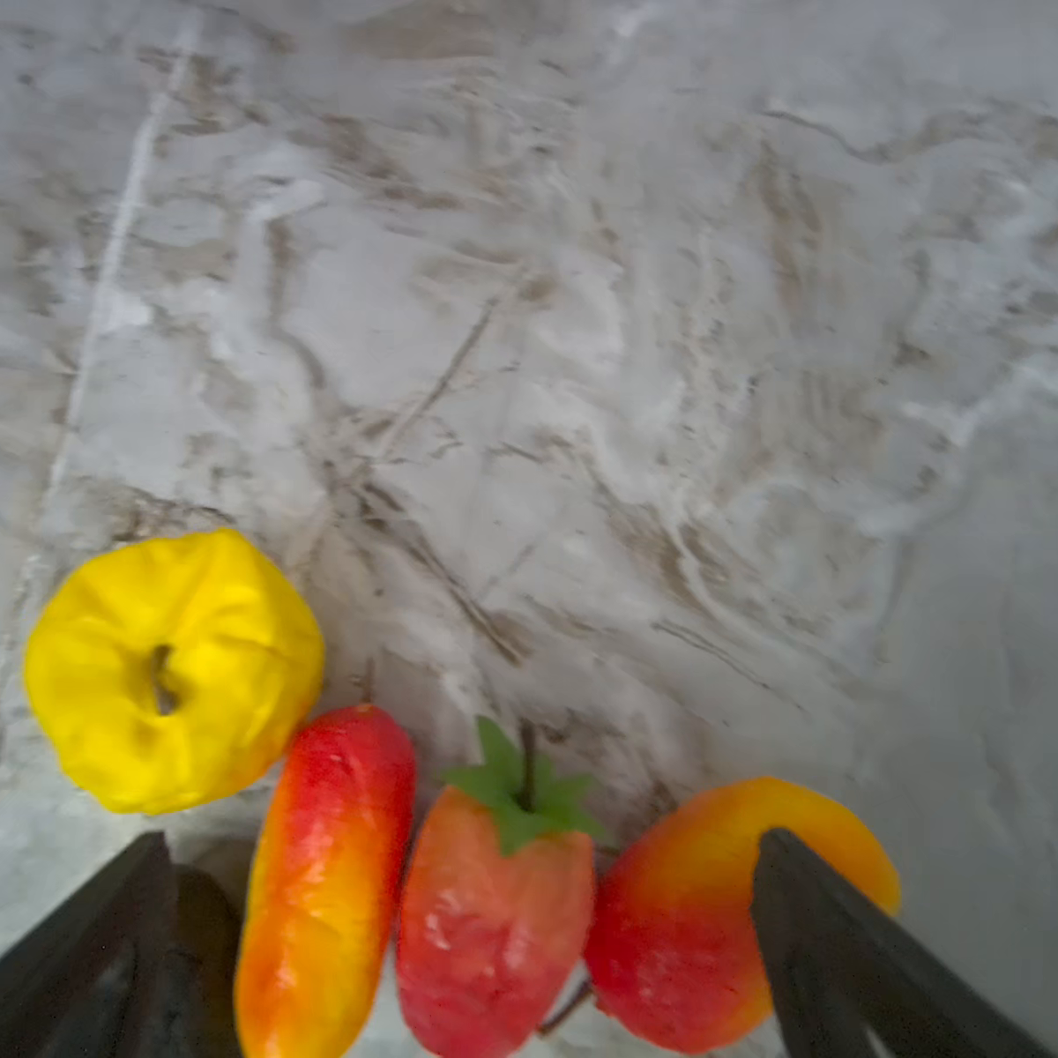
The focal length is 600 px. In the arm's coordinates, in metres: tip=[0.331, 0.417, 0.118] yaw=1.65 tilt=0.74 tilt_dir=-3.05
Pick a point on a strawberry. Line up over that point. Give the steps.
Strawberry: pixel (499, 890)
Going straight down, the gripper lands at: (463, 799)
Offset right in the image: about 0.009 m
Offset up in the image: about -0.018 m
Image right, in the arm's axes = (cos(yaw), sin(yaw)) = (cos(1.65), sin(1.65)) = (-0.079, 0.997)
Image up, in the arm's axes = (-sin(yaw), cos(yaw)) = (-0.997, -0.079)
Move = offset right * image right + offset up * image up = 0.009 * (-0.079, 0.997) + (-0.018) * (-0.997, -0.079) = (0.017, 0.010) m
New position = tip + move = (0.331, 0.417) + (0.017, 0.010) = (0.348, 0.427) m
Length of the move = sqrt(0.017^2 + 0.010^2) = 0.01972 m
Lined up before moving (within 0.02 m)? 0.01972 < 0.02, so yes
